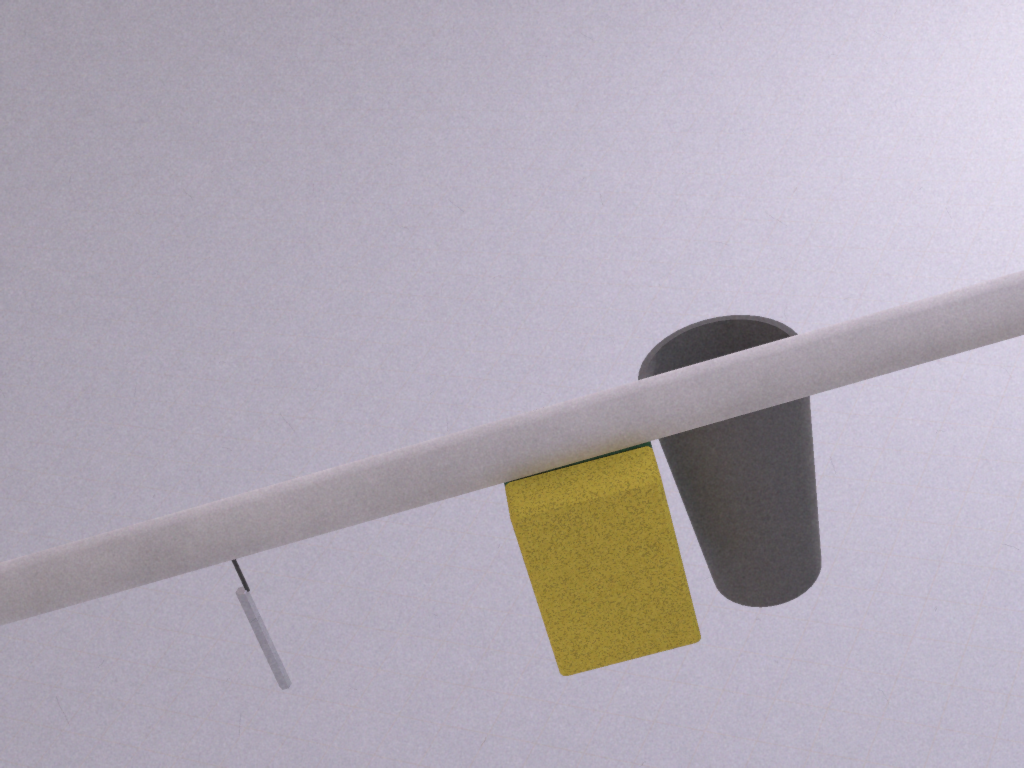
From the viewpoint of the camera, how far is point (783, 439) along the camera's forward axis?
2.243 ft

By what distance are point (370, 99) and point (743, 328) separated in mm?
1168

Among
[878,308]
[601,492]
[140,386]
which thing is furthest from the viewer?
[140,386]

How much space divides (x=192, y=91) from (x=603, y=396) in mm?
1380

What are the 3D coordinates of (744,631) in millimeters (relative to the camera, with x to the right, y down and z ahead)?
(145, 154, 1119)

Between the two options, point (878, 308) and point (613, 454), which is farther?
point (878, 308)

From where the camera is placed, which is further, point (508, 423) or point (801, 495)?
point (801, 495)

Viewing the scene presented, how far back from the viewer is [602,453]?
2.191 feet

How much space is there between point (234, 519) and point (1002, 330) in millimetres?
290

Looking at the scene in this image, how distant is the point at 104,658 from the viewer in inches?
49.16

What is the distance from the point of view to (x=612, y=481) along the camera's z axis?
2.158 ft

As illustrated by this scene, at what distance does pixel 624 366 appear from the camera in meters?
1.367

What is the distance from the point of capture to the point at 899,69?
63.61 inches

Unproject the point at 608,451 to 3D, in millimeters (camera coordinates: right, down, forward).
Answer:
(36, 25, 667)

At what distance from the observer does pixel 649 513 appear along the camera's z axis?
0.663m

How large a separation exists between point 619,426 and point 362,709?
54.2 cm

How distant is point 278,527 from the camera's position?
664mm
